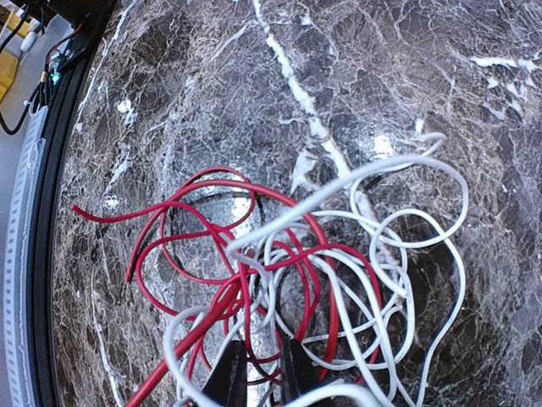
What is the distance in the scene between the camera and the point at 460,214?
9.6 centimetres

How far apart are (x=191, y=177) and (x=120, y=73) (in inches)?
5.66

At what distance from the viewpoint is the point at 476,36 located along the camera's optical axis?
0.349 ft

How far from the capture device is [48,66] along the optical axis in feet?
0.92

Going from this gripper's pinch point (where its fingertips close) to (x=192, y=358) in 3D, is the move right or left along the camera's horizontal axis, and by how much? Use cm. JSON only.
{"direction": "left", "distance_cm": 3.4}

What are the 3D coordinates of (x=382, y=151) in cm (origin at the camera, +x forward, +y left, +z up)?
(11.5, -5.0, 2.2)

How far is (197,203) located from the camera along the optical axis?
14.4 cm

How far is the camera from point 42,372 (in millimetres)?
169

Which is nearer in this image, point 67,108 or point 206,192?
point 206,192

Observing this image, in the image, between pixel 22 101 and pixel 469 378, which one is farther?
pixel 22 101

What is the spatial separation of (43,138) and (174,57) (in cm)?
18.9

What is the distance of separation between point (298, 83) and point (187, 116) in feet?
0.22

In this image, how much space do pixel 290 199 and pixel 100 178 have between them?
0.468 feet

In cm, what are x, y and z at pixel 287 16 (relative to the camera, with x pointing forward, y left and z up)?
(15.5, -1.5, 11.7)

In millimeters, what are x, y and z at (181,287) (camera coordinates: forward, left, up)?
(136, 40, -41)

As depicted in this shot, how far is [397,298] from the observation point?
9.8 cm

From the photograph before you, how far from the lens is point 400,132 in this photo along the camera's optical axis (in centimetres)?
11.3

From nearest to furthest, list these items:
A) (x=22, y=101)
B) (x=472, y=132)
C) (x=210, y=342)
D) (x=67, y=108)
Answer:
1. (x=472, y=132)
2. (x=210, y=342)
3. (x=67, y=108)
4. (x=22, y=101)

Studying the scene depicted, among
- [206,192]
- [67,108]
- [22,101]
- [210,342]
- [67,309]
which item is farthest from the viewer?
[22,101]

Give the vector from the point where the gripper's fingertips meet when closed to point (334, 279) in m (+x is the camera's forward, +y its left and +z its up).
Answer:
(0.009, -0.026, 0.024)

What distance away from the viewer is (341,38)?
0.14 m

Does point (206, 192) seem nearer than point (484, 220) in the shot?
No

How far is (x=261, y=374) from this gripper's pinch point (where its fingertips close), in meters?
0.02

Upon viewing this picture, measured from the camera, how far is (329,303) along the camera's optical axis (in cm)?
10.7

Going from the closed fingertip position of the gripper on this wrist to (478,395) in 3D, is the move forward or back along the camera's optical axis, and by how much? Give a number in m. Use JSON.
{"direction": "back", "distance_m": 0.019}

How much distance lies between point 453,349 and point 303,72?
145 mm

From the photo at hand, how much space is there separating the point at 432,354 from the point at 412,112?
0.331ft
